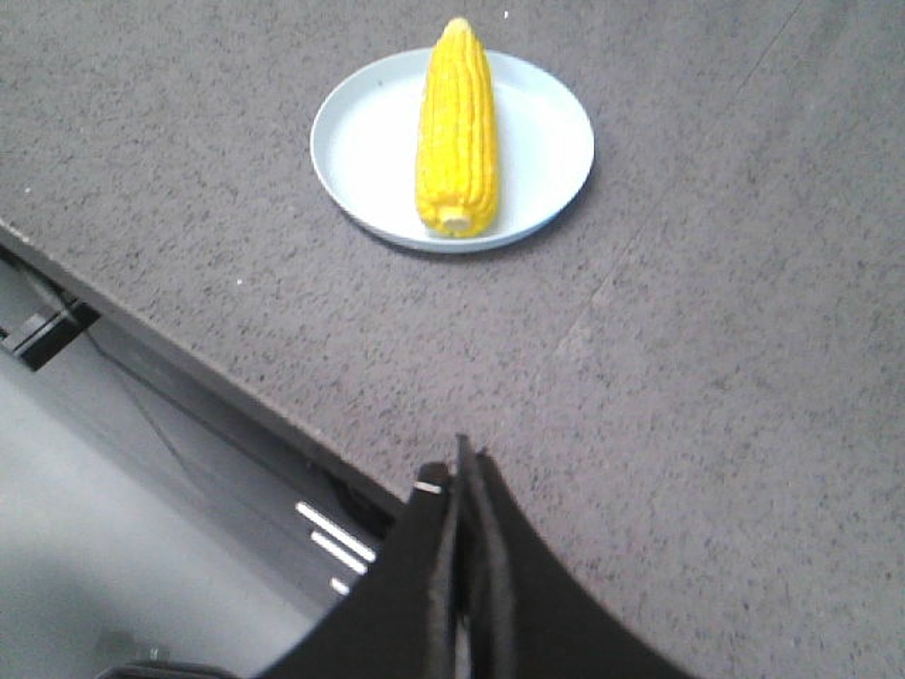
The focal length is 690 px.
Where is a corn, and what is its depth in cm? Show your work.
Position in the image: (457, 128)
Edge pixels: (419, 128), (497, 128)
Apparent span = 497 - 419 = 78 px
True span ≈ 4.8 cm
Distance from the camera = focal length × true span / apparent span = 690 × 4.8 / 78 = 42.5 cm
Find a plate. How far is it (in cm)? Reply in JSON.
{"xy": [368, 142], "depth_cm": 47.6}
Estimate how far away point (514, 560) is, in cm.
8.2
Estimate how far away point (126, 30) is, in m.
0.55
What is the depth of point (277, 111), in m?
0.50
